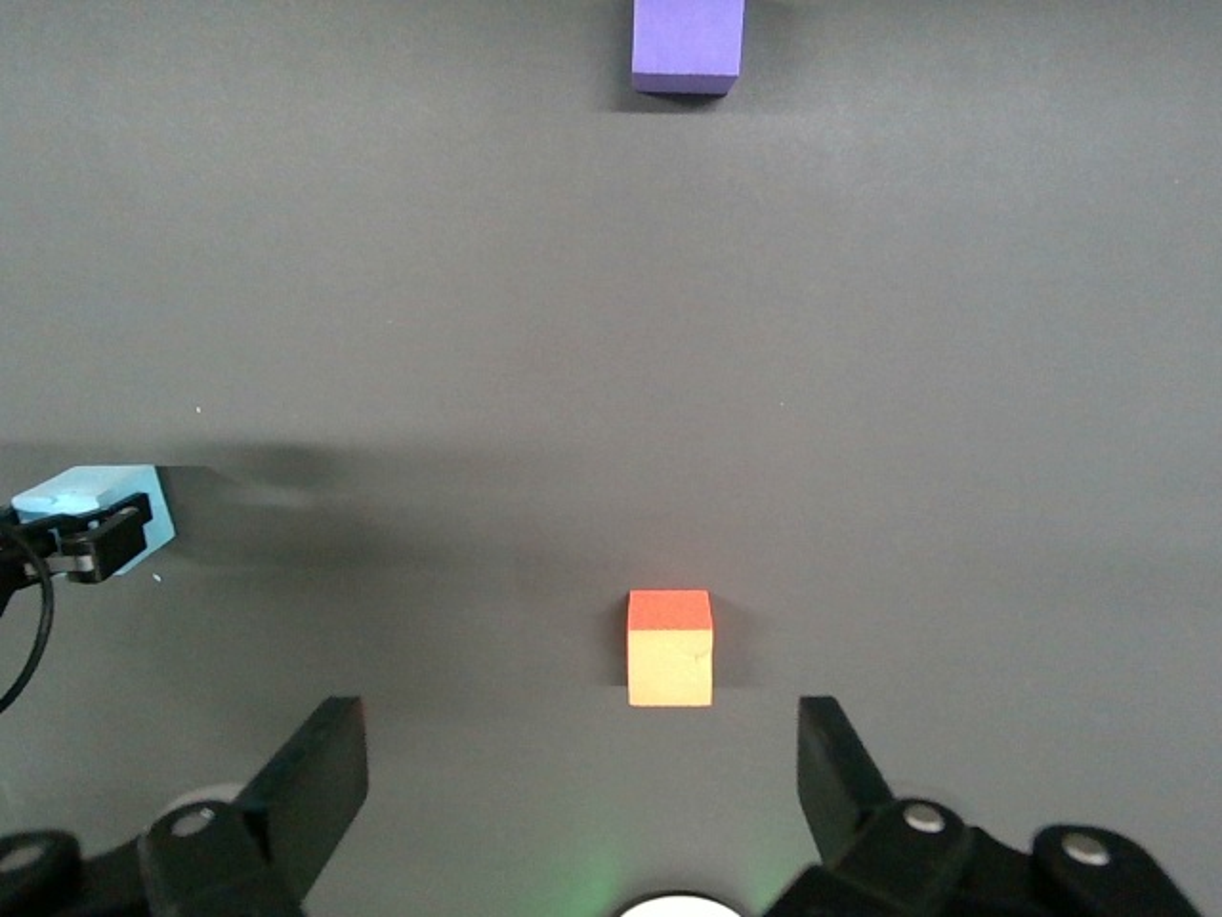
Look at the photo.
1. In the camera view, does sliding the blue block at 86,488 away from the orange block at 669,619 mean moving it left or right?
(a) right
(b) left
b
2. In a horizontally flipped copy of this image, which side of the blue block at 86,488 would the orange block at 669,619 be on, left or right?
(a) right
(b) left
b
